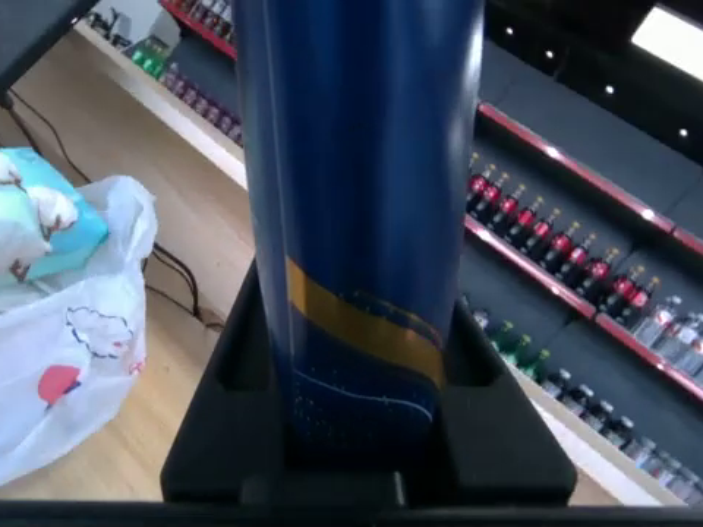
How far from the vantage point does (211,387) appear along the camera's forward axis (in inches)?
2.97

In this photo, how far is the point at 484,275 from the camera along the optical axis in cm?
207.8

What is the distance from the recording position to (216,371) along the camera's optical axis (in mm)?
79

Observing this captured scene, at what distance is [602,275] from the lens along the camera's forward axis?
182.9cm

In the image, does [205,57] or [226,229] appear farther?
[205,57]

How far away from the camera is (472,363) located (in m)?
0.089

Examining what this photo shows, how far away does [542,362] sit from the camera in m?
1.884

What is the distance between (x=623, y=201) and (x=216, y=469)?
2.015 metres

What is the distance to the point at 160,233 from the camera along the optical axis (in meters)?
0.626

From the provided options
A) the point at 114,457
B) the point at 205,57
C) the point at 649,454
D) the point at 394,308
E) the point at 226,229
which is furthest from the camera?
the point at 205,57

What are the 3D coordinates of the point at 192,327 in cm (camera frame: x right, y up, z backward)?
(-17.6, -7.0, -51.5)

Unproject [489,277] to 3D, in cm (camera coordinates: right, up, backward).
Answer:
(57.2, -5.8, -207.2)

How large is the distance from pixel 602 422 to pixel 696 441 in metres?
0.363

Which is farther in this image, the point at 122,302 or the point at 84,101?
the point at 84,101

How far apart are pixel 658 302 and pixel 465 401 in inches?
81.60

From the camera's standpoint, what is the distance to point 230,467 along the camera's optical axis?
0.063 m

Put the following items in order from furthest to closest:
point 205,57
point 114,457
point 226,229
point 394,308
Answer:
point 205,57 → point 226,229 → point 114,457 → point 394,308

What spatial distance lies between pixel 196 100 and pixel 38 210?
1.999 meters

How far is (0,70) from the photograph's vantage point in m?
0.395

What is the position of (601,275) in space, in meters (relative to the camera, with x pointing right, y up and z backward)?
(0.899, -0.045, -1.828)

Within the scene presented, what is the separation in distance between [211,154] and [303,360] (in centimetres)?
47.8

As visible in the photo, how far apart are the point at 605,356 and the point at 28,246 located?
2041mm

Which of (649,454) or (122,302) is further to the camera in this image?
(649,454)
